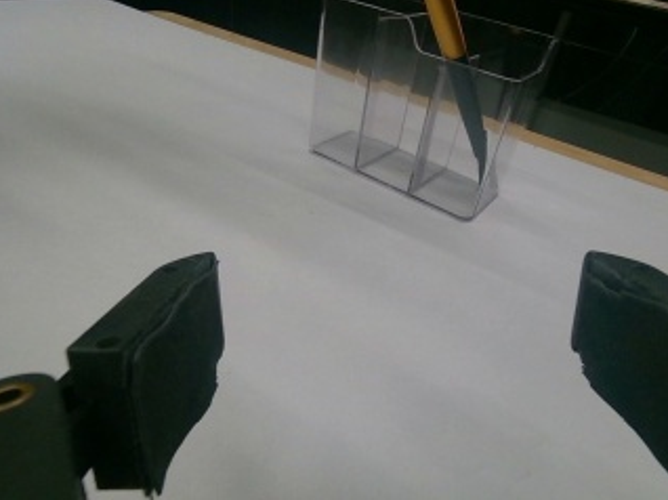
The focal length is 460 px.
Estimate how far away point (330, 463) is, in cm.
14.6
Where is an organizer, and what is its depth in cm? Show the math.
Location: (389, 116)
Edge pixels: (315, 74), (515, 130)
Size in the image = √((515 - 315)² + (130 - 74)²) = 208 px
True size ≈ 12.9 cm
Distance = focal length · true size / size in the image = 460 · 12.9 / 208 = 28.5 cm
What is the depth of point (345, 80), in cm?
28.1
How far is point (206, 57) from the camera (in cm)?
46.6
